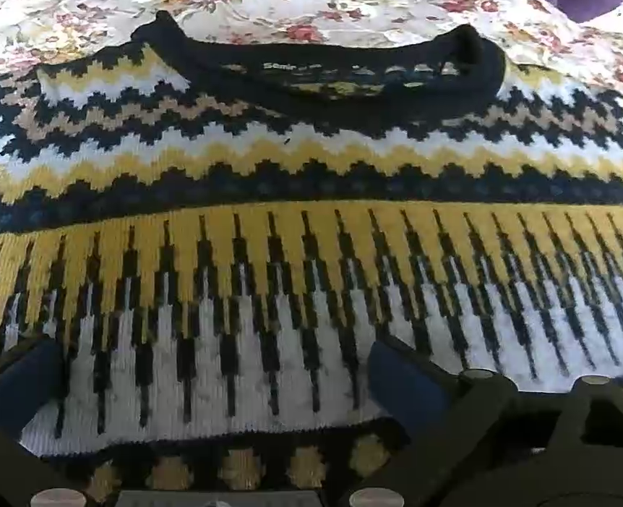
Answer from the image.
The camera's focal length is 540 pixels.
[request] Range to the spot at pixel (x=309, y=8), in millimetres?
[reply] 318
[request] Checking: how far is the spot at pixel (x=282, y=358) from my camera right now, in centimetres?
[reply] 14.2
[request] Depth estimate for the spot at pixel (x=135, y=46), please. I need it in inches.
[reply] 9.6
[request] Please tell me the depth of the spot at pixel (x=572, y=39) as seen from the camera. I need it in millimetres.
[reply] 363
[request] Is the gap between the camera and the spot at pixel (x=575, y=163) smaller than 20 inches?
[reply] yes
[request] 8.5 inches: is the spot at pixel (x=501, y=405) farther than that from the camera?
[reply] no
